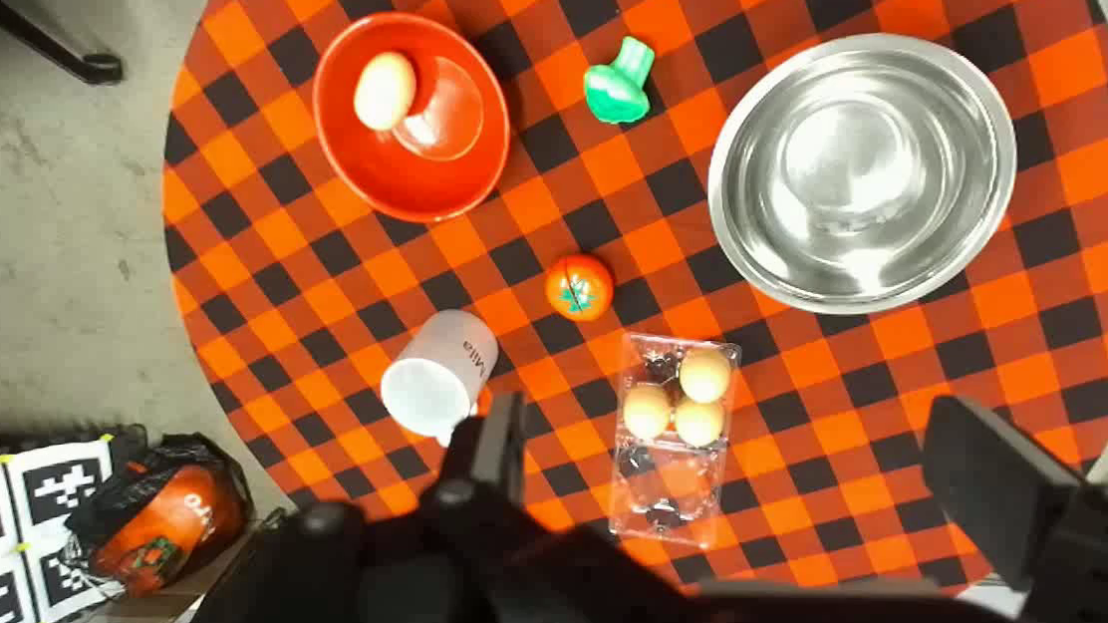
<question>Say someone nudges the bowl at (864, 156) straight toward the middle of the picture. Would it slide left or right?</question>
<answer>left</answer>
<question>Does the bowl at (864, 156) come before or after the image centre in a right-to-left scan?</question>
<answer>before</answer>
